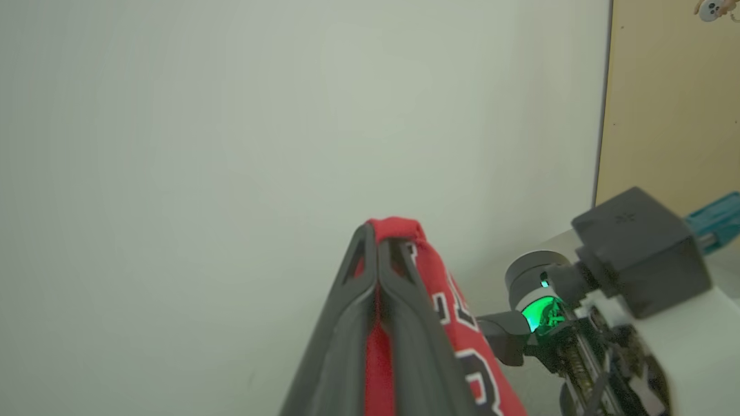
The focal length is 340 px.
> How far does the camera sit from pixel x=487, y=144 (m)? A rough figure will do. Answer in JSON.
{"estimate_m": 1.09}
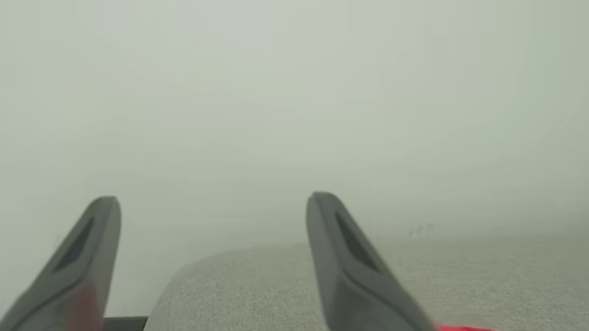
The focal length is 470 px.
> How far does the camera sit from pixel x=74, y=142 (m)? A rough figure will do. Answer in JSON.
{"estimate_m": 0.63}
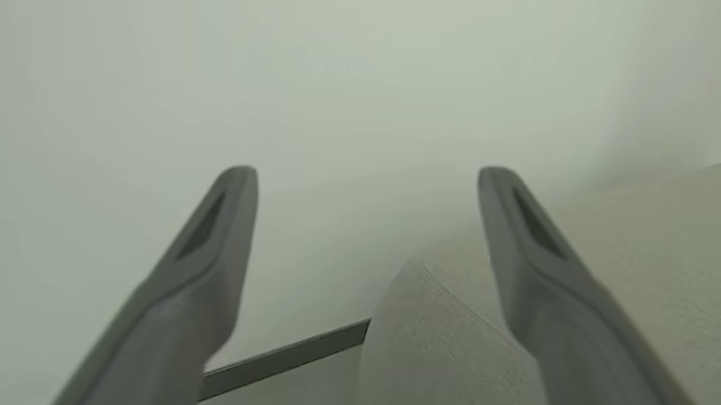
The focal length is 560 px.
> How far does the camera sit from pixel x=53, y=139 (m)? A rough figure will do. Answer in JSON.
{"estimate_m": 0.59}
